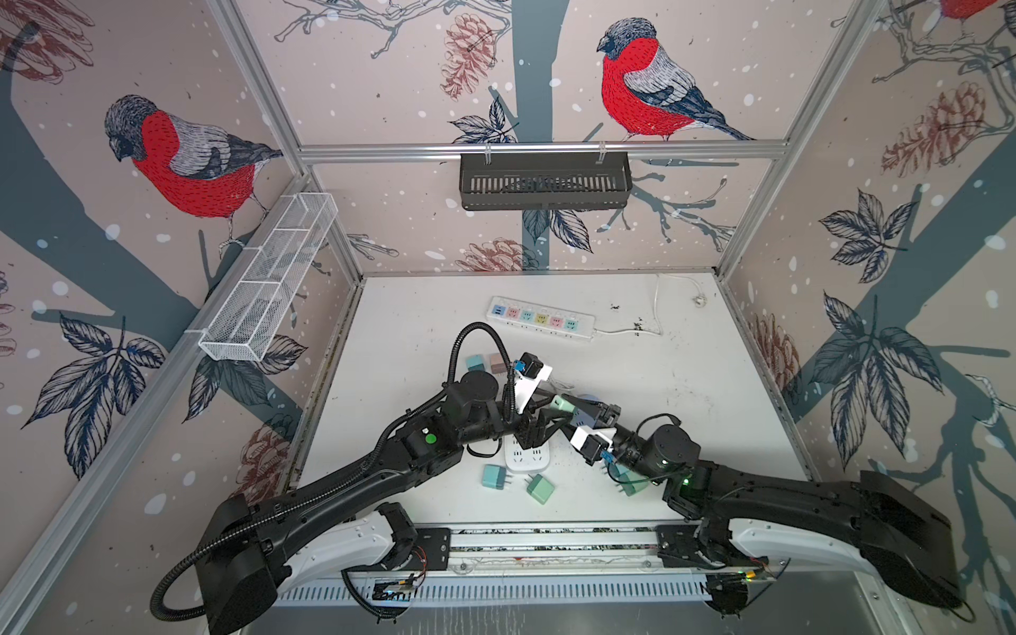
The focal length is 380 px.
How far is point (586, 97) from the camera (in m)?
0.882
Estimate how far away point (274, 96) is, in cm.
83.9
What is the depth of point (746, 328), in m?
1.152
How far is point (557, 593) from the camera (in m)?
0.707
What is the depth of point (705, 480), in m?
0.603
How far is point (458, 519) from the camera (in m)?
0.791
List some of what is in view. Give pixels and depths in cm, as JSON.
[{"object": "white wire mesh basket", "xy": [257, 308], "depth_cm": 74.5}, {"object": "white power strip cable", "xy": [677, 277], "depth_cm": 120.0}, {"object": "long white power strip", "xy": [538, 317], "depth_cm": 108.8}, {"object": "teal charger", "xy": [495, 477], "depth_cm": 82.0}]
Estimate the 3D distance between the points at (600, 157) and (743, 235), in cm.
53.5
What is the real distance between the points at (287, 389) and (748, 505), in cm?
96.2
